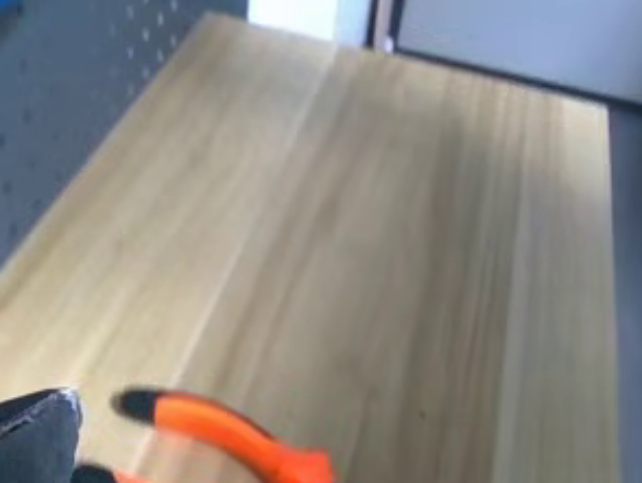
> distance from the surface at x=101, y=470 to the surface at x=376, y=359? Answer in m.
about 0.146 meters
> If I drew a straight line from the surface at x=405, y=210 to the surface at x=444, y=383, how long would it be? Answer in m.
about 0.132 meters
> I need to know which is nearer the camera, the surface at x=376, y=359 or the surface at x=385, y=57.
the surface at x=376, y=359
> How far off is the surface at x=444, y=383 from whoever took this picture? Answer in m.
about 0.397 meters
